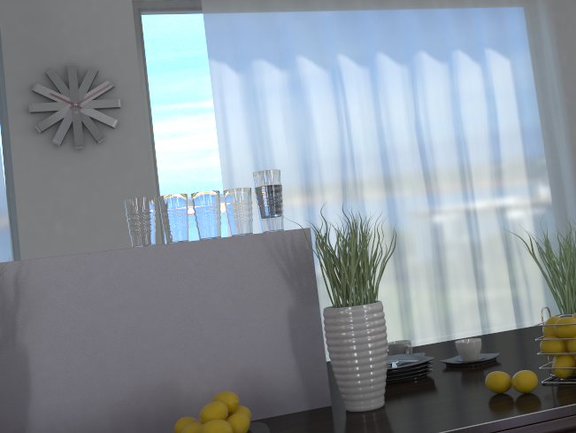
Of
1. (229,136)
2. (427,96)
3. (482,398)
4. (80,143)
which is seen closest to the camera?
(482,398)

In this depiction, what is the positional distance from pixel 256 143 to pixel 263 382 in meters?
3.19

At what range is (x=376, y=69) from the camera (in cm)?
527

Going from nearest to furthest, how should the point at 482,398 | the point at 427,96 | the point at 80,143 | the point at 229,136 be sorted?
the point at 482,398 → the point at 80,143 → the point at 229,136 → the point at 427,96

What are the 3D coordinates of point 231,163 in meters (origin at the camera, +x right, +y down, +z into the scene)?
(-0.36, -0.34, 5.00)

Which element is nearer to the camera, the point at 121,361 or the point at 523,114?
the point at 121,361

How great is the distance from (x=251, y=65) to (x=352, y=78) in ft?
2.24

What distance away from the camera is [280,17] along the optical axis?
5091 mm

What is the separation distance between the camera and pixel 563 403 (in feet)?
5.35

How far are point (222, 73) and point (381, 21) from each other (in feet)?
3.86

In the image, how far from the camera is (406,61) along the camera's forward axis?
207 inches

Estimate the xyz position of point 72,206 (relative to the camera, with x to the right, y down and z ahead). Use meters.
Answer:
(-1.24, -0.06, 4.66)

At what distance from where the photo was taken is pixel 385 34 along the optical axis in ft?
17.4

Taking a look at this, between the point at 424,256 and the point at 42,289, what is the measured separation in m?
3.66

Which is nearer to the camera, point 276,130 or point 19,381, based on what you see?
point 19,381

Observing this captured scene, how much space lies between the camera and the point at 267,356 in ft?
6.39

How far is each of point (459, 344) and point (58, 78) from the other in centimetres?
320

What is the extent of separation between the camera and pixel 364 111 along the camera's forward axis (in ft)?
17.0

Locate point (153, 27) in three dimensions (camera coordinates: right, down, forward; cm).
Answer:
(-87, -123, 514)

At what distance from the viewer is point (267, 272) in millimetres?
1964

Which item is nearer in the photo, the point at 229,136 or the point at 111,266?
the point at 111,266

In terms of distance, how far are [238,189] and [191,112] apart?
3263 mm

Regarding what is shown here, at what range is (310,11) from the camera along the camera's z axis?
5150 mm
